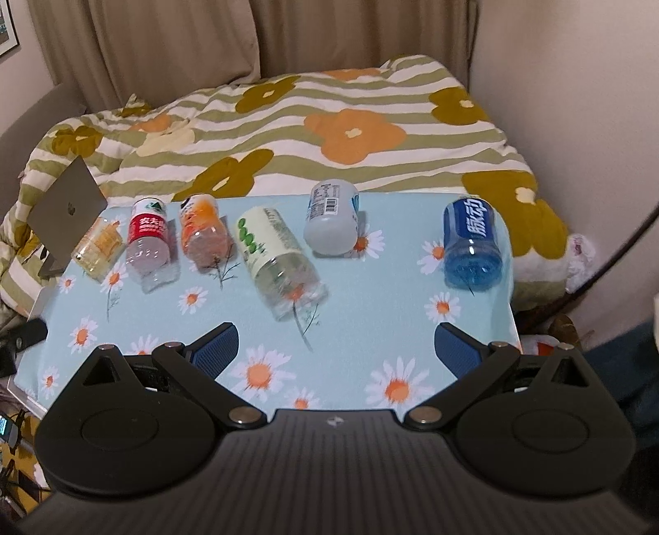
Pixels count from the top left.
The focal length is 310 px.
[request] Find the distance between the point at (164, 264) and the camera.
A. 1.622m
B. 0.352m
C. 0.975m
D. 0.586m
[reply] B. 0.352m
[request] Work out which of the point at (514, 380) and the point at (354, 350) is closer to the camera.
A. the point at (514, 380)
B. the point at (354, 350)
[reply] A. the point at (514, 380)
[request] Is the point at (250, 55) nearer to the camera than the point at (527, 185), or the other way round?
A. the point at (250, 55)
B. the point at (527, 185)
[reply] B. the point at (527, 185)
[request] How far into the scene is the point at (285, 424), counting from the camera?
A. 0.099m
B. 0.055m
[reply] B. 0.055m
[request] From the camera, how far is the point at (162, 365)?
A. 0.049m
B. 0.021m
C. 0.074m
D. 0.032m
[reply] C. 0.074m
